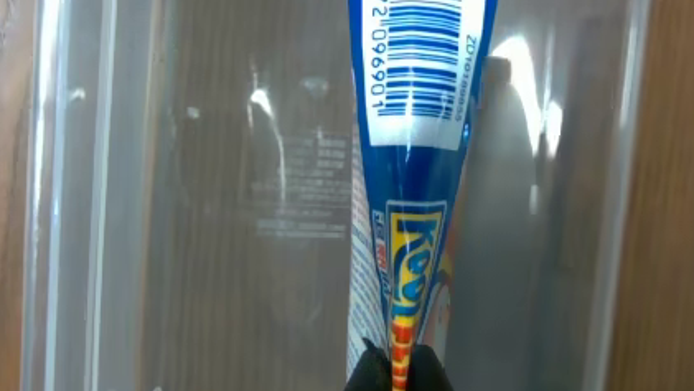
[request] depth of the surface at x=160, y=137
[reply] I'd say 20 cm.
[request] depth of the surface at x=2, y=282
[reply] I'd say 19 cm.
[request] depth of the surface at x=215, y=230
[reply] I'd say 21 cm.
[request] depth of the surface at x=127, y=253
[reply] I'd say 20 cm.
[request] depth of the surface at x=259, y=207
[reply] I'd say 21 cm.
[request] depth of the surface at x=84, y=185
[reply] I'd say 19 cm.
